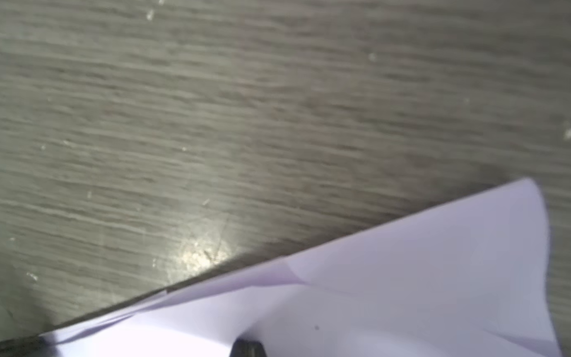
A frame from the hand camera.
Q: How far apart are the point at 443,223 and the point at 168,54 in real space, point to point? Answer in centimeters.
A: It comes to 8.0 centimeters.
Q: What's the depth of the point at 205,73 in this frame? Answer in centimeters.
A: About 7.0 centimeters.
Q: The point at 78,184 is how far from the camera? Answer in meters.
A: It's 0.081 meters away.
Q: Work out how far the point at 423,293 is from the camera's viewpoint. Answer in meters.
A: Estimated at 0.079 meters.
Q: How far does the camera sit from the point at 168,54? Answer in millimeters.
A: 70 millimeters from the camera.
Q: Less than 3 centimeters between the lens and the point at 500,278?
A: No
